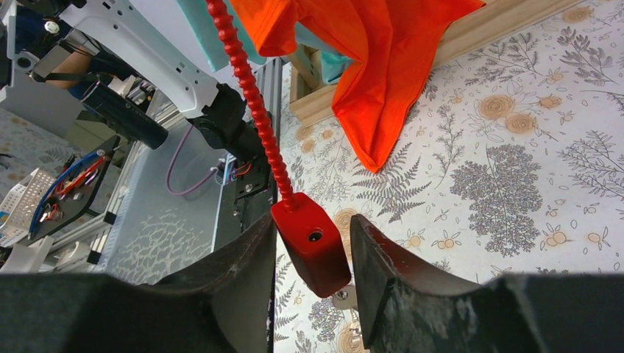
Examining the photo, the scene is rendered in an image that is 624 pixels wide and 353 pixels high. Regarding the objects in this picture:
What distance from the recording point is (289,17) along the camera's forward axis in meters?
0.336

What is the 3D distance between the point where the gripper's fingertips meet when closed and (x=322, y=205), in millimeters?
313

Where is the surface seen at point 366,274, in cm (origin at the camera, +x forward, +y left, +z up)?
(9.8, -1.6, -2.9)

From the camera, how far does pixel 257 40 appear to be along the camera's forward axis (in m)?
0.360

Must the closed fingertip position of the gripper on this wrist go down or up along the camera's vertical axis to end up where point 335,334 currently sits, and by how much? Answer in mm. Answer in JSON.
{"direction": "down", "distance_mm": 154}

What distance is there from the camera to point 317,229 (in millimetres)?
131

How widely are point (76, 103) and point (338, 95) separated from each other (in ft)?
8.076

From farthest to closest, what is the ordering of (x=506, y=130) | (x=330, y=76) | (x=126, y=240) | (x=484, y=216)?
(x=126, y=240) → (x=330, y=76) → (x=506, y=130) → (x=484, y=216)

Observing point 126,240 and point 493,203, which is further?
point 126,240

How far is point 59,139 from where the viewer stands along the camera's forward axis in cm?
202.1

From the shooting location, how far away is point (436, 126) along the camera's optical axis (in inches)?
16.80

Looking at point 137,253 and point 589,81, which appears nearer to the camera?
point 589,81

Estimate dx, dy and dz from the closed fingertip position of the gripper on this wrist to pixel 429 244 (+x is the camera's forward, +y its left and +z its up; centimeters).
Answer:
(20.1, -12.7, -5.3)

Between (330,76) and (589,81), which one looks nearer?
(589,81)

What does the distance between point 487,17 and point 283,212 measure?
44.6 cm

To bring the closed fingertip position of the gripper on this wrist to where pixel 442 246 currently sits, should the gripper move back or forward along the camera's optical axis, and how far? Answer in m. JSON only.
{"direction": "forward", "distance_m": 0.192}

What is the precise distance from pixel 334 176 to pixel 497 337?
1.456ft

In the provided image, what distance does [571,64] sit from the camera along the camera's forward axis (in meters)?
0.370

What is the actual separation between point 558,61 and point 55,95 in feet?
8.818

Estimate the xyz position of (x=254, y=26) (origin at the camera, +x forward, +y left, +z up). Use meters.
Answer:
(0.352, 0.067, 0.171)

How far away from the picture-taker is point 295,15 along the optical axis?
340 mm

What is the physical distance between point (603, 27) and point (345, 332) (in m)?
0.465

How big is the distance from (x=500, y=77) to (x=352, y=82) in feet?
0.639

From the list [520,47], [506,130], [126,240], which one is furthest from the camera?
[126,240]

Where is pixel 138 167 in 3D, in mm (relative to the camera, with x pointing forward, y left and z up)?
(904, 504, 37)

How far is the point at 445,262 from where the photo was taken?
33.1 centimetres

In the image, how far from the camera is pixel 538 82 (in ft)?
1.248
